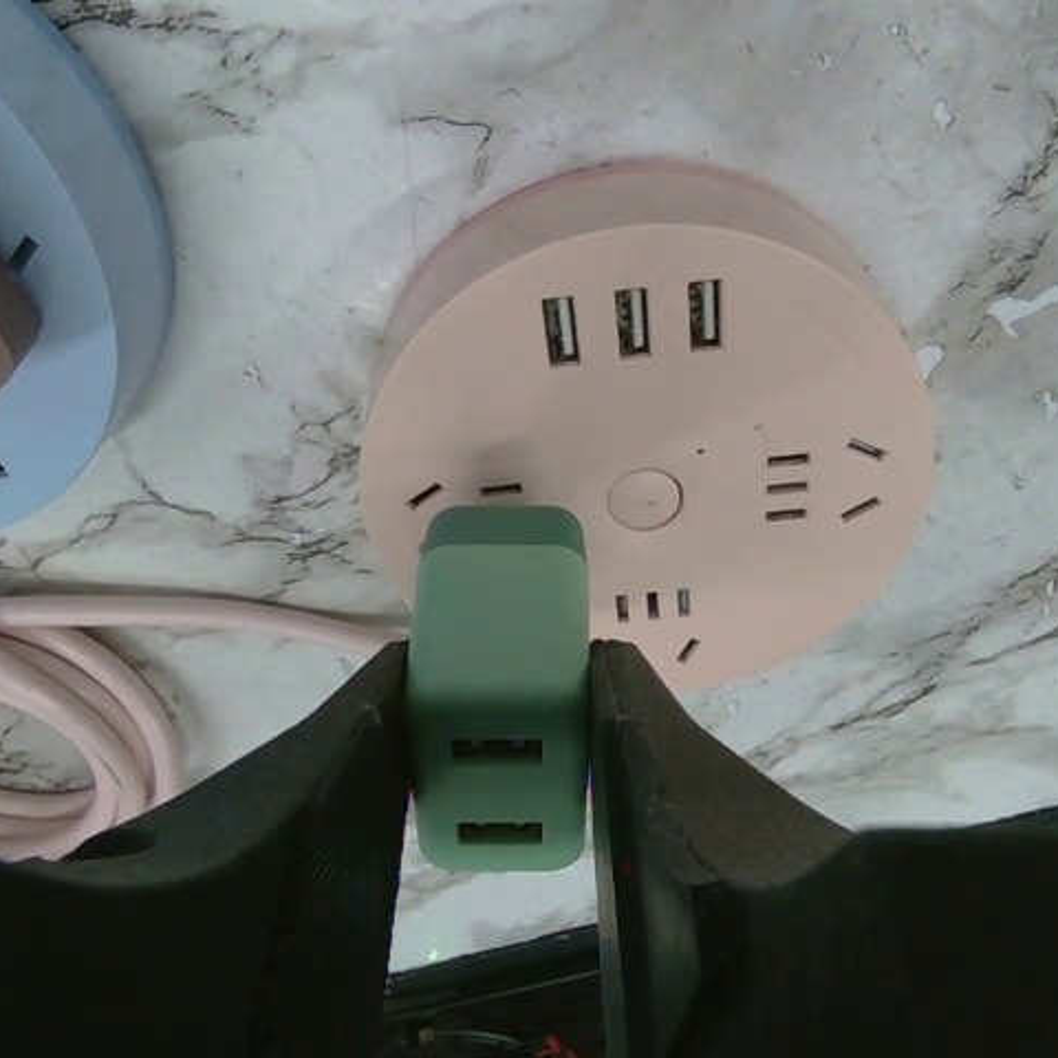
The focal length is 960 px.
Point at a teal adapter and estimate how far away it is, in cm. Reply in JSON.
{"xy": [499, 605], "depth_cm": 14.0}
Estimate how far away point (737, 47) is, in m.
0.159
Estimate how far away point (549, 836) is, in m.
0.145
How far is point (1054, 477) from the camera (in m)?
0.215
